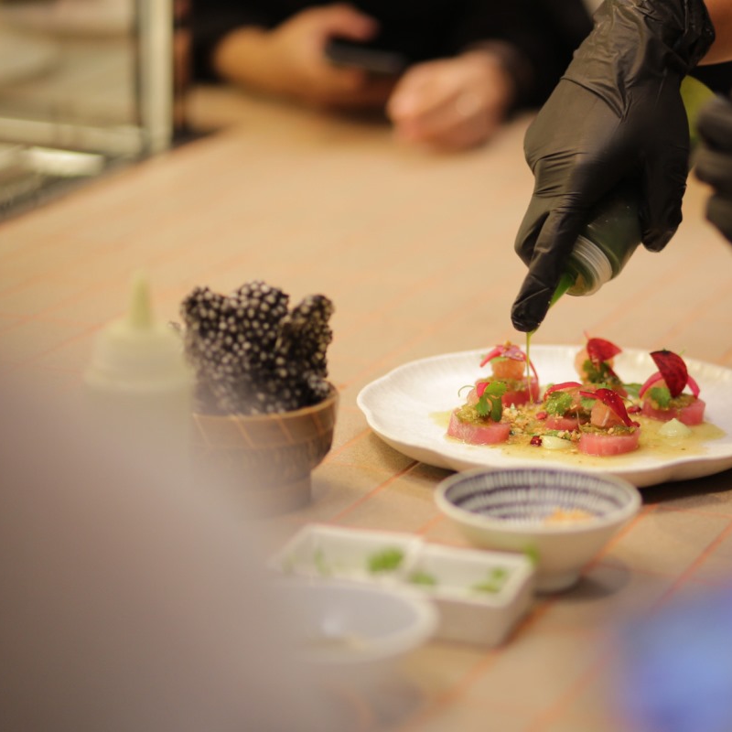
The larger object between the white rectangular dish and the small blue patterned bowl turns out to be the white rectangular dish.
